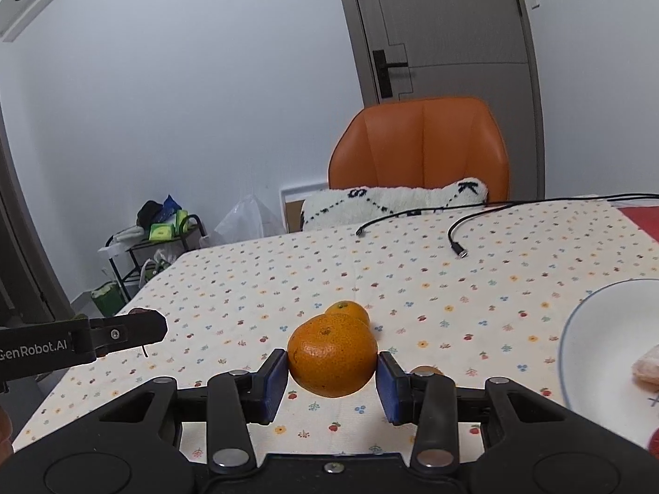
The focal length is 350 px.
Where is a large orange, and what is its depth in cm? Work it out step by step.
Location: (333, 352)
Endpoints: (288, 355), (376, 355)
Span in pixels = 376 - 288 = 88 px
Physical span ≈ 3.5 cm
Depth = focal length × physical span / span in pixels = 350 × 3.5 / 88 = 13.9 cm
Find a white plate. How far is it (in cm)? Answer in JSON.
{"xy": [626, 318], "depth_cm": 19.3}
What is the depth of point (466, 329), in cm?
26.9
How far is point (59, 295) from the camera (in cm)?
211.0
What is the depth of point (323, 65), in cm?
144.5
